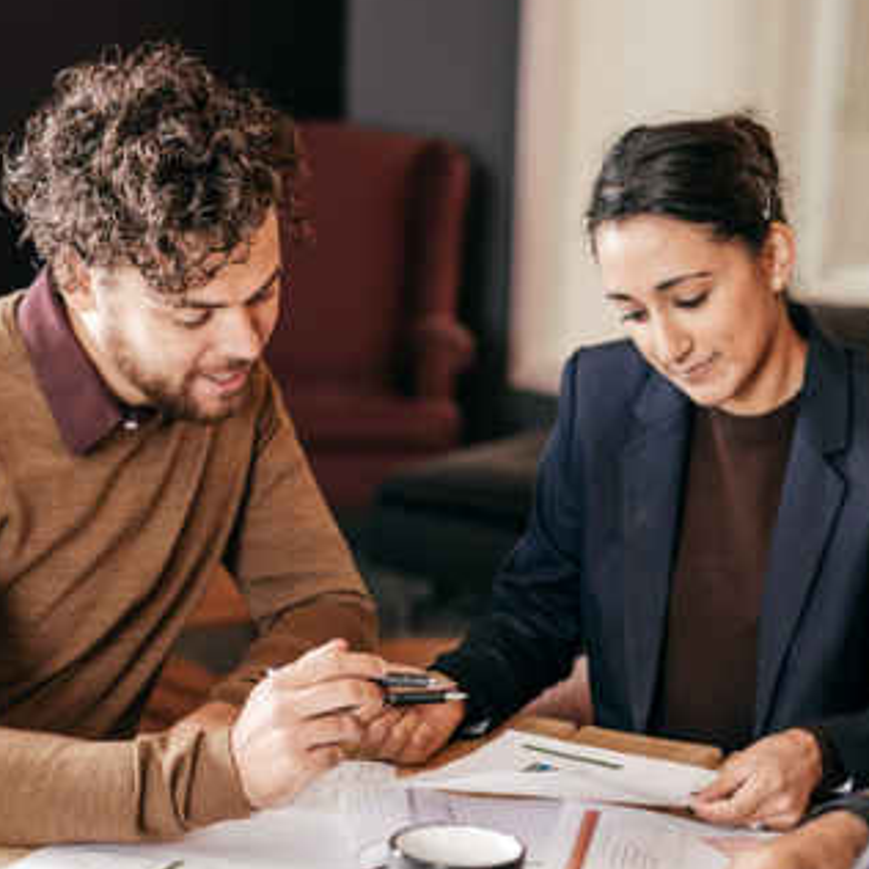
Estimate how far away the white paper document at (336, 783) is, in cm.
160.3
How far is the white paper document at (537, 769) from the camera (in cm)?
163.6
